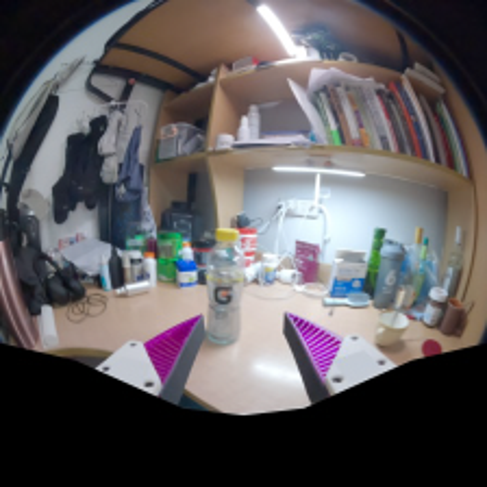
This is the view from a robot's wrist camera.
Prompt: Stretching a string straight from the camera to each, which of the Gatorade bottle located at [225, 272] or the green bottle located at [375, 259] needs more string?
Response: the green bottle

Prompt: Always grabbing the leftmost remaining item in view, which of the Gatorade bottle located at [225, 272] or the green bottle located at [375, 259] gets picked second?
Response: the green bottle

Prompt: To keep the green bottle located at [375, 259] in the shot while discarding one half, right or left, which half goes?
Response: left

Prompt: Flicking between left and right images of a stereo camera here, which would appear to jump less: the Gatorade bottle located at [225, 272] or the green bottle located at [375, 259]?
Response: the green bottle

